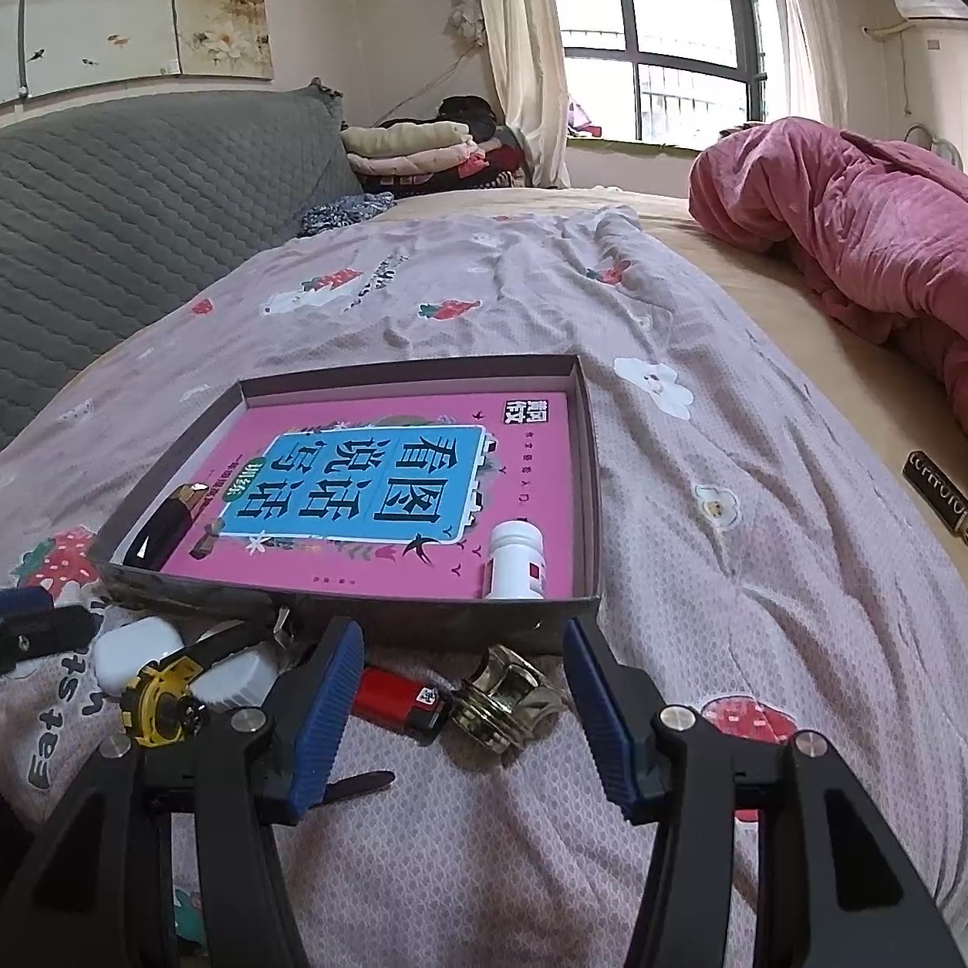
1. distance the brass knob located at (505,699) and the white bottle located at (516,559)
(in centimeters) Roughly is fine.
Just about 6 cm.
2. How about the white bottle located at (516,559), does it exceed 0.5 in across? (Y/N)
Y
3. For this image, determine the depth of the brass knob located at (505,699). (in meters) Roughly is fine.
Roughly 0.16 m.
